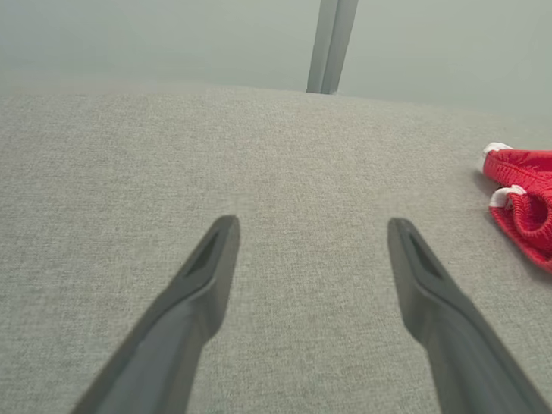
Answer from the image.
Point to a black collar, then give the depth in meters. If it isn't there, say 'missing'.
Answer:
missing
